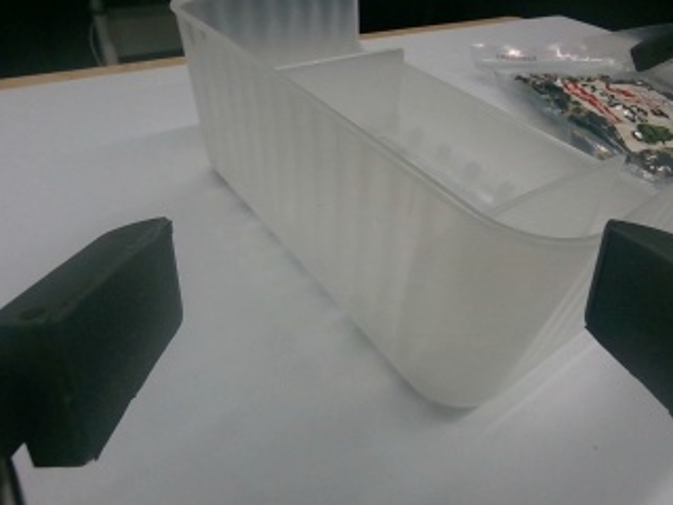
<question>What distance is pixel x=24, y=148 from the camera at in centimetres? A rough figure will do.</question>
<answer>Roughly 29 cm.</answer>
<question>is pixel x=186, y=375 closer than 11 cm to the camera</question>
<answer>No.</answer>
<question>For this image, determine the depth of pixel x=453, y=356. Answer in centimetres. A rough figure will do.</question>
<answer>Roughly 14 cm.</answer>
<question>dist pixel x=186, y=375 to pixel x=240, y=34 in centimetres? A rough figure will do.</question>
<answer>Roughly 19 cm.</answer>
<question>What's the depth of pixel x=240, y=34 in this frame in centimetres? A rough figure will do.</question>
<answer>Roughly 26 cm.</answer>
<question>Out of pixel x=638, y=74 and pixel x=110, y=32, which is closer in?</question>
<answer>Pixel x=638, y=74.</answer>
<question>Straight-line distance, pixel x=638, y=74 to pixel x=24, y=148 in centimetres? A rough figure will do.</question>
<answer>Roughly 53 cm.</answer>
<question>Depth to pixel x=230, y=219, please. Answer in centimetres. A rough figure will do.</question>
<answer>Roughly 25 cm.</answer>
